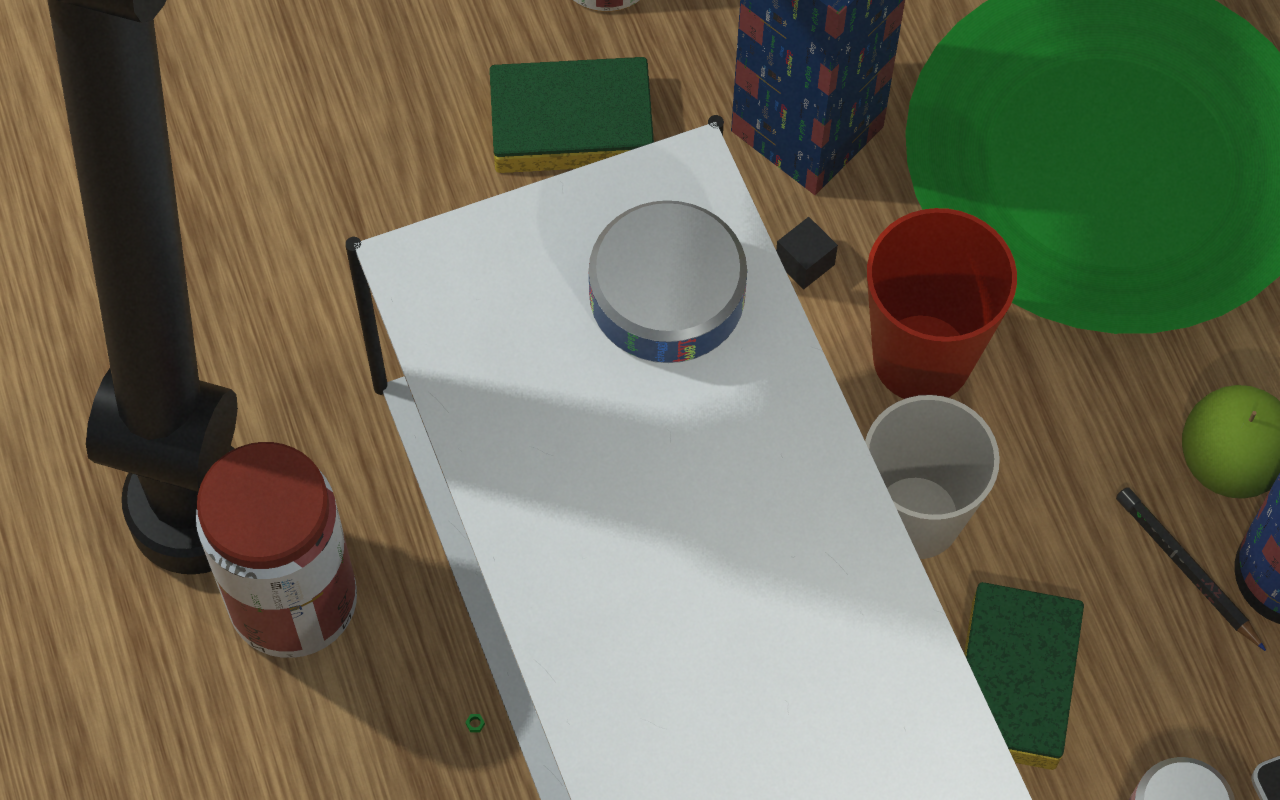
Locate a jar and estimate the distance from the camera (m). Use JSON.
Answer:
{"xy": [276, 549], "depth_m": 1.442}

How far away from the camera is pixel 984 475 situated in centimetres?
155.4

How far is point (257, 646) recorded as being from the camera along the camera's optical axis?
1566mm

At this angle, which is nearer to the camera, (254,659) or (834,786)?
(834,786)

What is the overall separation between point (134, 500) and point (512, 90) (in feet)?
1.177

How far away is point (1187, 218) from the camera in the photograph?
1.701 m

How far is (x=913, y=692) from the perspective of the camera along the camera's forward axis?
1.375 meters

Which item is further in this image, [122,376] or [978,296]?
[978,296]

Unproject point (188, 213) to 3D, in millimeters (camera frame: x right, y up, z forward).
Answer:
(-286, 118, 1703)

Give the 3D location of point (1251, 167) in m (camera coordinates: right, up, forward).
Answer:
(0.389, 0.148, 1.712)

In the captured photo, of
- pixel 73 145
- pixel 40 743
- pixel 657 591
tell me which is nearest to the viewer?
pixel 73 145

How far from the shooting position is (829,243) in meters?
1.666

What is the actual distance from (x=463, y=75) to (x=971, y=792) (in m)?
0.633

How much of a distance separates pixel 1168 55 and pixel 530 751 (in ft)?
2.037

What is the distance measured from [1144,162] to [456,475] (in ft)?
1.792

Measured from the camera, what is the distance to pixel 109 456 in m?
1.482

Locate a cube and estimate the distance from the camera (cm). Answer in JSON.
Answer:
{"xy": [806, 252], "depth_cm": 166.3}

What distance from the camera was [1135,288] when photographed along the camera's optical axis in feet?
5.490

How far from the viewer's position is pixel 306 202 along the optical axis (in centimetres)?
170.7
